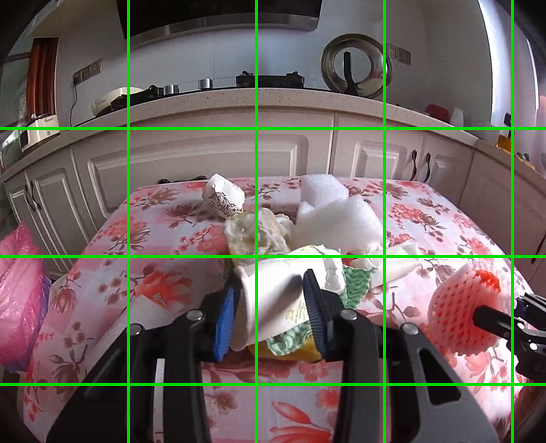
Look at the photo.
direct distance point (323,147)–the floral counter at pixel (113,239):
48 cm.
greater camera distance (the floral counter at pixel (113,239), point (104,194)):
Point (104,194).
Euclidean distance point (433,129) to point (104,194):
96 cm.
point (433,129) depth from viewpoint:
41 cm.
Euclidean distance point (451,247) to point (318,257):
30 cm.
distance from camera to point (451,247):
26 cm.
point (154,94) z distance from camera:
50 cm.
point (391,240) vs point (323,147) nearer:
Point (391,240).
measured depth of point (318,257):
14 cm.
